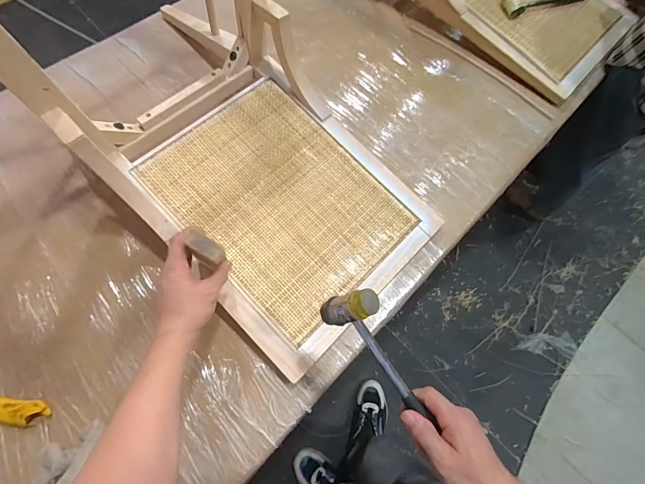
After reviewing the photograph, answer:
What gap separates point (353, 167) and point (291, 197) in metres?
0.146

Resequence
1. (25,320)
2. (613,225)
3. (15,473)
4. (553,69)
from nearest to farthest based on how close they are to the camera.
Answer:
(15,473) < (25,320) < (553,69) < (613,225)

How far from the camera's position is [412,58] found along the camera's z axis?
913mm

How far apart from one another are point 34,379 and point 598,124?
4.921ft

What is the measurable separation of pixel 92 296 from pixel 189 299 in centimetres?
31.0

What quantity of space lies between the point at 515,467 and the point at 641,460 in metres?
0.432

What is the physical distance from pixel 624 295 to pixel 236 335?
162.2cm

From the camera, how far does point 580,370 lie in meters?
1.330

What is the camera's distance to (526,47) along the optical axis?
0.854 meters

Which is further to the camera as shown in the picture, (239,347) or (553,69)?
(553,69)

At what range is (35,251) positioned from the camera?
683 mm

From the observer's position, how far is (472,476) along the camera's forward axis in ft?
1.301

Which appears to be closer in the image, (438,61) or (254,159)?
(254,159)

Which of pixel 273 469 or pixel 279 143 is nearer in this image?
pixel 279 143

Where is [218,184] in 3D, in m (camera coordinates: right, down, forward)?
(-0.197, -0.111, 0.676)

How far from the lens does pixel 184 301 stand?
0.468 m

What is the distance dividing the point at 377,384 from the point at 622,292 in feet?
3.589

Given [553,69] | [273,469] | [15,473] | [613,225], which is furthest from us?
[613,225]

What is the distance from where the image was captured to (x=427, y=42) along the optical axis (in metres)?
0.896

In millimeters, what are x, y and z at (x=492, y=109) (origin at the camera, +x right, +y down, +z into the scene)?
(425, -332, 865)

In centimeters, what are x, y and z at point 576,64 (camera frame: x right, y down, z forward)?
(65.2, -45.6, 87.9)

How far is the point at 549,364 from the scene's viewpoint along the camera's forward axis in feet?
4.425

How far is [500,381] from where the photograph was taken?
132.5 centimetres
